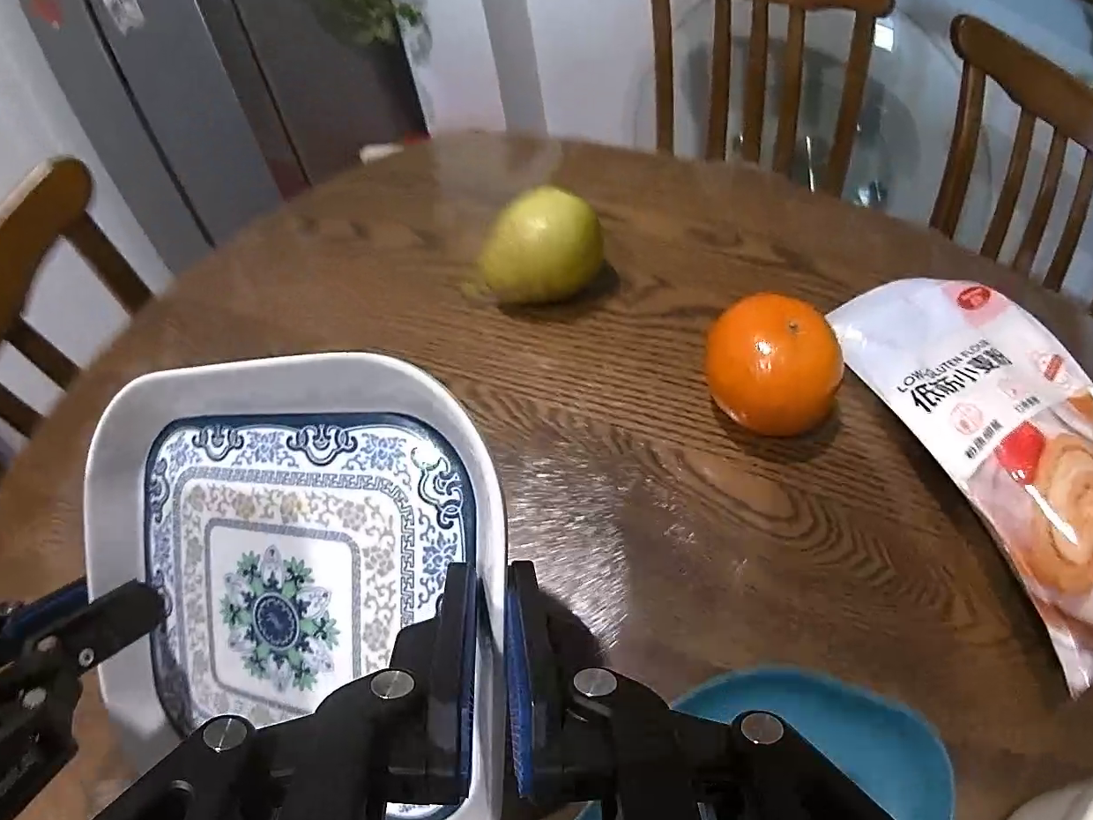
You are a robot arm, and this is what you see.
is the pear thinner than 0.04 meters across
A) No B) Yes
A

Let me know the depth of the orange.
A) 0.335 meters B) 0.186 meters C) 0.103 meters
B

